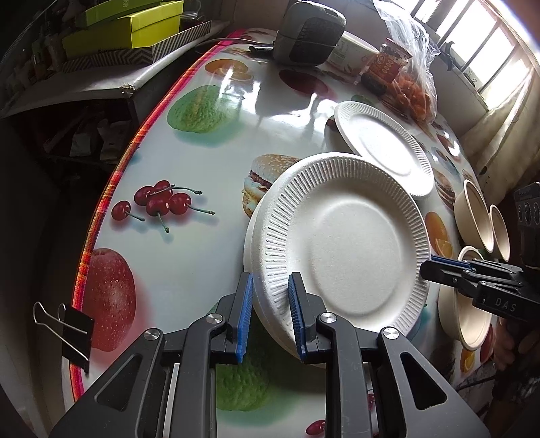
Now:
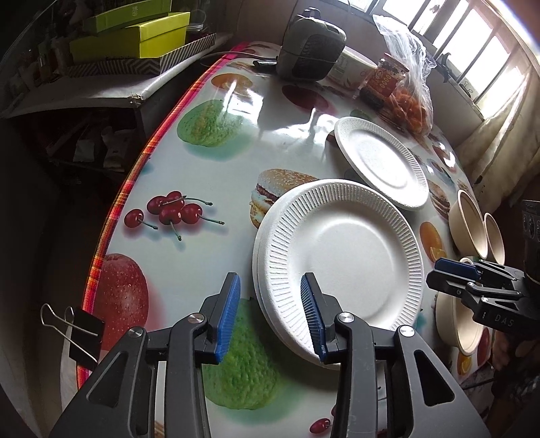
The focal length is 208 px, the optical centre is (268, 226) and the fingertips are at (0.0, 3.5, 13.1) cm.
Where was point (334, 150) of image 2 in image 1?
[334, 135]
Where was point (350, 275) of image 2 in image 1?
[355, 264]
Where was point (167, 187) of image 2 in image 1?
[155, 176]
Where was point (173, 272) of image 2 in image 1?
[160, 266]
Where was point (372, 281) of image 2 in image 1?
[379, 271]
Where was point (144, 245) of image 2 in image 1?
[131, 238]
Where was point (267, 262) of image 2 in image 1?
[262, 249]
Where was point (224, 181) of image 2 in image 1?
[215, 168]
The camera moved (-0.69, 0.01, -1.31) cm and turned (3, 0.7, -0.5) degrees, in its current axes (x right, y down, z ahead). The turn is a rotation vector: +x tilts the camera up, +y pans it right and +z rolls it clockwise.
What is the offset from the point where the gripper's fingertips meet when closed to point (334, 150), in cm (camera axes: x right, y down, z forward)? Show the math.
In image 1: (334, 135)
Lens distortion: too large to triangulate
Depth by eye ~ 24.6 cm
Right of the camera ~ 8.5 cm
Down from the camera ~ -9.7 cm
Offset = (right, down, depth) - fingertips = (8.5, -9.7, 24.6) - (0.0, 3.5, 13.1) = (8.5, -13.2, 11.5) cm
Would the fingertips close on that exact spot? no
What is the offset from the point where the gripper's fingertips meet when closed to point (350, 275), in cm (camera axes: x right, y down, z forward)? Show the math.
In image 1: (355, 264)
Lens distortion: small
Without the rotation = (355, 264) rotated by (-3, -0.7, 0.5) degrees = (353, 276)
Parallax in x = 353 - 350 = 3 px, too small to triangulate
Depth by eye ~ 17.0 cm
Right of the camera ~ 7.2 cm
Down from the camera ~ 4.4 cm
Offset = (right, down, depth) - fingertips = (7.2, 4.4, 17.0) - (0.0, 3.5, 13.1) = (7.2, 0.9, 3.9) cm
Would the fingertips close on that exact spot? no
